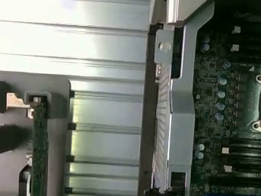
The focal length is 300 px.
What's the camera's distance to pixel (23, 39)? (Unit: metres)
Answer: The depth is 0.377 m.
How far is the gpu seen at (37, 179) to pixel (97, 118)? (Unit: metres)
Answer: 0.102 m
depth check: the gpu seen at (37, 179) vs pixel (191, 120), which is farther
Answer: The farther one is the gpu seen at (37, 179).
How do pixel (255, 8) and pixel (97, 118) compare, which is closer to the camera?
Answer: Closer: pixel (255, 8)
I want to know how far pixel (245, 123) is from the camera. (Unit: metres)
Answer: The camera is 0.344 m from pixel (245, 123).
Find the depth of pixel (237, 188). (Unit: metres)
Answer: I'd say 0.343 m.
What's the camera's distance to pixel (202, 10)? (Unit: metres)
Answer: It's roughly 0.216 m from the lens.
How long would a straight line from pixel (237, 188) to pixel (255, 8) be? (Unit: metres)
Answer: Close to 0.202 m.
